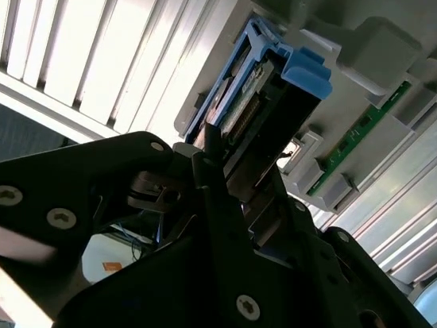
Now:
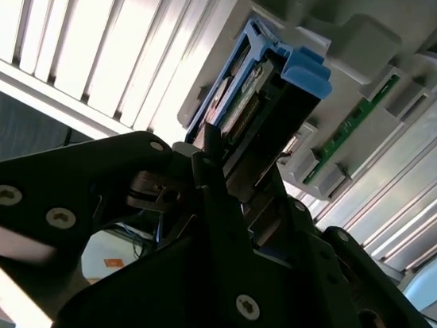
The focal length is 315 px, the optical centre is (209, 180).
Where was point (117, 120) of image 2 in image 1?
[111, 127]
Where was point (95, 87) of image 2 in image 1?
[87, 94]
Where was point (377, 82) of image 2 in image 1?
[386, 89]
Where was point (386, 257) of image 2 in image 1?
[393, 269]
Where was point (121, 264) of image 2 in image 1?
[120, 267]
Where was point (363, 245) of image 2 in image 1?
[369, 255]
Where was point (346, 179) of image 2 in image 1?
[353, 191]
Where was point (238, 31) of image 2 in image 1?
[238, 33]
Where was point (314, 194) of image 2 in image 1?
[318, 205]
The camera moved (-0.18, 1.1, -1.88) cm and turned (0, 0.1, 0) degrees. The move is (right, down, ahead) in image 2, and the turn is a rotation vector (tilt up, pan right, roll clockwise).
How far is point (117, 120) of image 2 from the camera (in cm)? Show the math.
Match in image 1: (111, 127)
Lens distortion: small
With the camera's turn undone = (111, 127) rotated by (0, -0.1, 0) degrees = (110, 127)
Disparity in x = 110 - 117 = -7 px, too small to triangulate
Depth by eye ~ 36.2 cm
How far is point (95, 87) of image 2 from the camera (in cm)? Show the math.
Match in image 1: (87, 94)
Lens distortion: small
With the camera's turn undone = (87, 94) rotated by (0, -0.1, 0) degrees = (86, 94)
Disparity in x = 86 - 95 = -9 px, too small to triangulate
Depth by eye ~ 34.3 cm
